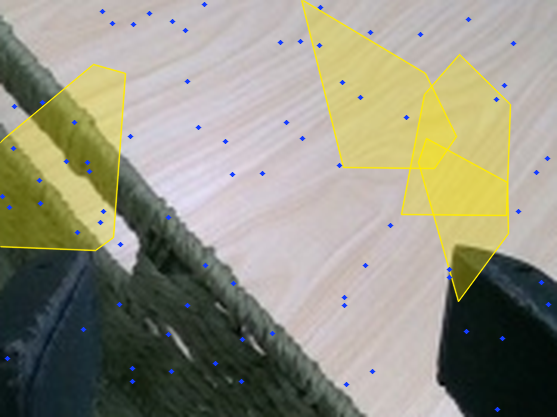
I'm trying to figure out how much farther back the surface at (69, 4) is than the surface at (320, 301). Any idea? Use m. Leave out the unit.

0.05

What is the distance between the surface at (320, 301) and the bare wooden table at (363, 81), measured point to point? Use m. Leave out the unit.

0.16

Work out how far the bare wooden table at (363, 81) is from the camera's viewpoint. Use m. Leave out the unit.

0.42

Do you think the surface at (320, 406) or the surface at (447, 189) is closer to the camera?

surface at (320, 406)

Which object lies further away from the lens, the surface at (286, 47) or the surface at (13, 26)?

surface at (286, 47)

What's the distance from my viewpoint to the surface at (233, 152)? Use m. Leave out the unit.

0.35

